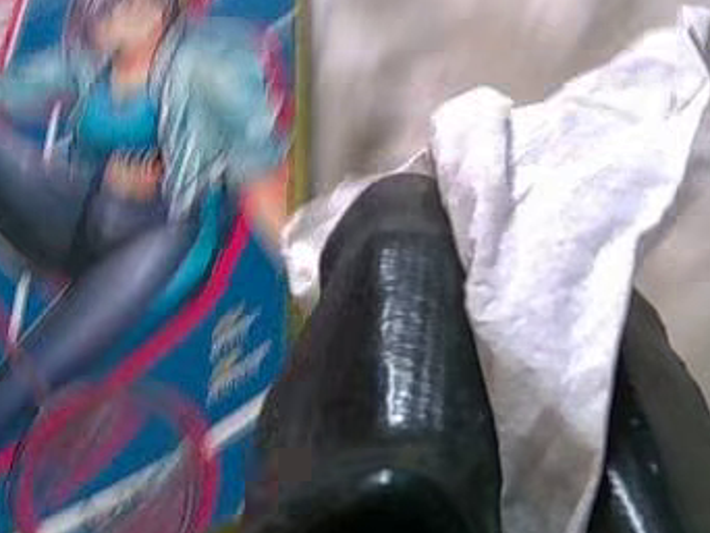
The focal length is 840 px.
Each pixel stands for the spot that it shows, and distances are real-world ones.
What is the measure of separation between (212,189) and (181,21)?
5.8cm

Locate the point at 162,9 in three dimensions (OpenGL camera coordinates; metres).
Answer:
(-0.051, 0.068, -0.222)

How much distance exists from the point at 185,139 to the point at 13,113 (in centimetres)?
5.0

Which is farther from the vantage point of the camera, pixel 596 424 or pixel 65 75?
pixel 65 75

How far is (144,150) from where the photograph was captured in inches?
7.77

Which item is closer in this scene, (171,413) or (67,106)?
(171,413)

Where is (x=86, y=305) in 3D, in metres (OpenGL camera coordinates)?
(-0.055, -0.008, -0.179)

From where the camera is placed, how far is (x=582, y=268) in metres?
0.066

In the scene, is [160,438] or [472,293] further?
[160,438]

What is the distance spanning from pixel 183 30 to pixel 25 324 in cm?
8.4

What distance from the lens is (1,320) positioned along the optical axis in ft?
0.601

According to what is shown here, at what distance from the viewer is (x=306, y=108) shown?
19.6 cm

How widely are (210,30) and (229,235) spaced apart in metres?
0.065

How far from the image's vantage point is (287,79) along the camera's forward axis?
0.647 feet

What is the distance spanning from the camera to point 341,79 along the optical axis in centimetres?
20.5

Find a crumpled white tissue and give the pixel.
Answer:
(580,216)

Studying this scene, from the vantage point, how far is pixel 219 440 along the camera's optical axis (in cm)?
15.6

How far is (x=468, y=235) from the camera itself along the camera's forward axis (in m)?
0.071
